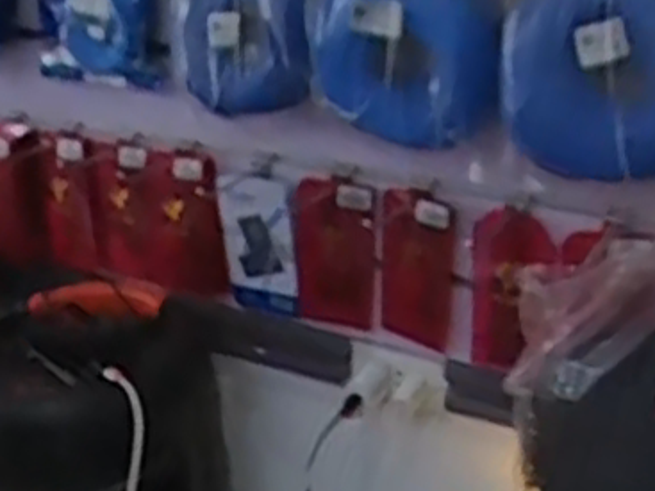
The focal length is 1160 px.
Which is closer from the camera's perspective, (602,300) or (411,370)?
(602,300)

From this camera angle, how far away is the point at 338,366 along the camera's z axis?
1.251 metres

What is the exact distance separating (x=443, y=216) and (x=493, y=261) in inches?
2.65

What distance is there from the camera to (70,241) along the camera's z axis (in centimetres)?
130.2

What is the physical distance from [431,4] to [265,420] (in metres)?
0.615

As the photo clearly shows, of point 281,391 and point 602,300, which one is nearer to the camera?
point 602,300

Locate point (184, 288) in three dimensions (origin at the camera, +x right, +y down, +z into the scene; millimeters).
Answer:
(-156, 47, 1277)

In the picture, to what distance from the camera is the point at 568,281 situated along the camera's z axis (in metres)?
0.959

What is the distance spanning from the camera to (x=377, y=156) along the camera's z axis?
1.064m

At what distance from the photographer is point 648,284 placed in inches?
38.40

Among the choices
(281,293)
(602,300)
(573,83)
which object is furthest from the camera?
(281,293)

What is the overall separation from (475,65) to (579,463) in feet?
1.557

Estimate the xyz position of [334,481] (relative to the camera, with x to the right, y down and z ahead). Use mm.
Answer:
(7, 241, 1177)

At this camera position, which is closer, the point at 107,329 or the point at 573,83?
the point at 573,83

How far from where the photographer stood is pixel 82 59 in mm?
1163

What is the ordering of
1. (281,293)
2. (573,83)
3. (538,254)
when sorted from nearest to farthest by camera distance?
(573,83)
(538,254)
(281,293)

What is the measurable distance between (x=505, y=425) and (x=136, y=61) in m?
0.515

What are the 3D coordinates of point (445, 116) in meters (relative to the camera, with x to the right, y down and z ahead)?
(0.095, -0.104, 0.933)

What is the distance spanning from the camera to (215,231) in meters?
1.203

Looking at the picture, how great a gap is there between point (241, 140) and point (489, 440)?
1.289 ft

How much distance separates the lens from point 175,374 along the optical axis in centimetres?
124.3

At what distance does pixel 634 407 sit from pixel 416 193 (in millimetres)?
299

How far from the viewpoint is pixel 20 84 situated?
1265 mm
